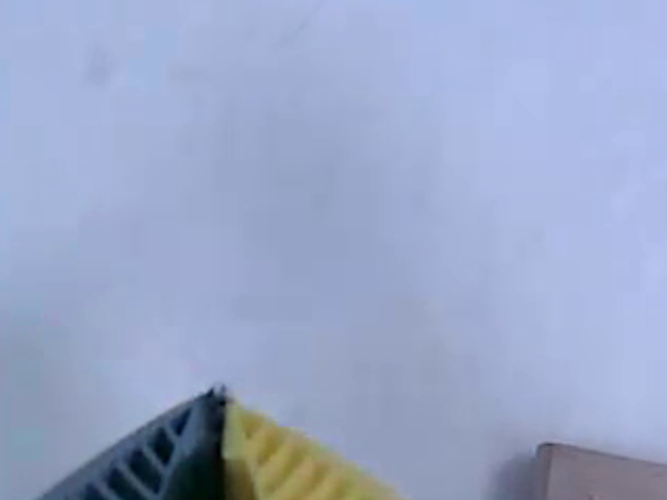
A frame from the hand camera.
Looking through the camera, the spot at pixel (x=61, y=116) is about 18 cm away.
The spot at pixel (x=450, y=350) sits 18 cm from the camera.
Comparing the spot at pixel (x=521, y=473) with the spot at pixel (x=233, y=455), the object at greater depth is the spot at pixel (x=521, y=473).
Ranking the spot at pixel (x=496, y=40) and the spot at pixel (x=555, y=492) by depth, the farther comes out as the spot at pixel (x=496, y=40).
